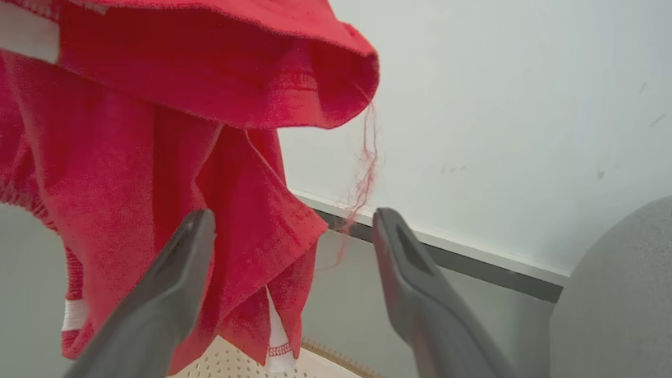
Q1. Along the viewing direction, how far away is the spot at (564, 117)?
(a) 80 mm (b) 577 mm (c) 154 mm (d) 298 mm
A1. (b)

Q2. Along the viewing direction, how far away is the spot at (539, 232)?
(a) 1431 mm (b) 667 mm (c) 311 mm
A2. (b)

Q3. Along the viewing direction, how far away is the spot at (29, 237)?
(a) 783 mm (b) 1706 mm
A3. (a)

Q4. Along the viewing direction, how far away is the spot at (432, 155)?
(a) 415 mm (b) 685 mm
A4. (b)

